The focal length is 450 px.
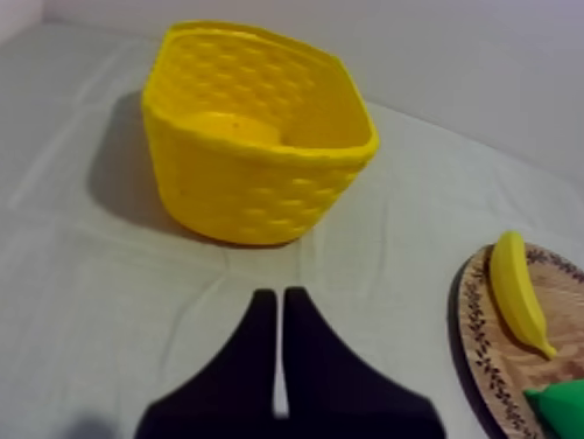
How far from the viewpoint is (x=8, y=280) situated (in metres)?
0.294

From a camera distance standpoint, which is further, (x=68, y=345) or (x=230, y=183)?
(x=230, y=183)

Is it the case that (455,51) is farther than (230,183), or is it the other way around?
(455,51)

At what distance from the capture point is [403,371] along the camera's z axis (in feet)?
1.115

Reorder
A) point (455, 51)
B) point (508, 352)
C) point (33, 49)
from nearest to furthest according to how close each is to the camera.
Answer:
1. point (508, 352)
2. point (33, 49)
3. point (455, 51)

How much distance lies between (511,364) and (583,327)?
155 mm

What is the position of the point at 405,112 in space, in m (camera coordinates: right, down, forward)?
(0.188, -0.177, 0.720)

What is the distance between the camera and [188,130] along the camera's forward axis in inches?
11.71

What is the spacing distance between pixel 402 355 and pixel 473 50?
20.30 inches

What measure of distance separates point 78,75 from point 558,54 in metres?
0.744

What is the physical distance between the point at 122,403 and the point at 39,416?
5.7cm

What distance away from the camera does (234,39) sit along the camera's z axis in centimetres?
46.9

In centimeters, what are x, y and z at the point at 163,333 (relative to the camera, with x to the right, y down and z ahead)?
(-9.2, 8.2, 30.8)

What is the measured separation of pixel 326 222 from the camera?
458 mm

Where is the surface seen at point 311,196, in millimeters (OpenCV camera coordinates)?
(16, -18, 358)

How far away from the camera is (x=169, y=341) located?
304 mm

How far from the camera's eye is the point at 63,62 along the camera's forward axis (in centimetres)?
55.4

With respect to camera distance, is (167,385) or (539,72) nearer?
(167,385)

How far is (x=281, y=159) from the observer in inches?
12.27

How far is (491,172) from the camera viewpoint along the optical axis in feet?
2.200

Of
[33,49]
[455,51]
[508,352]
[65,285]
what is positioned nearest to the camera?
[65,285]

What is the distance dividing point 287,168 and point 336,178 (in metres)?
0.047

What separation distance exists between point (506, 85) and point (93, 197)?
645 mm
